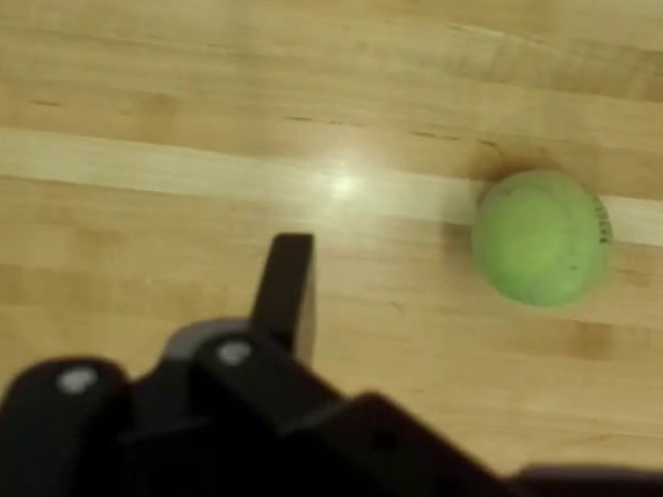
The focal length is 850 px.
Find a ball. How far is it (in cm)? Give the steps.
Position in the image: (540, 239)
Opposite edges: (471, 226), (610, 248)
Size in pixels = √((610 - 471)² + (248 - 226)²) = 141 px
True size ≈ 6.4 cm
Distance = focal length × true size / size in pixels = 850 × 6.4 / 141 = 38.6 cm
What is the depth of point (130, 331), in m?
0.46
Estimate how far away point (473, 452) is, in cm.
50.9
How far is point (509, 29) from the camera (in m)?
0.39
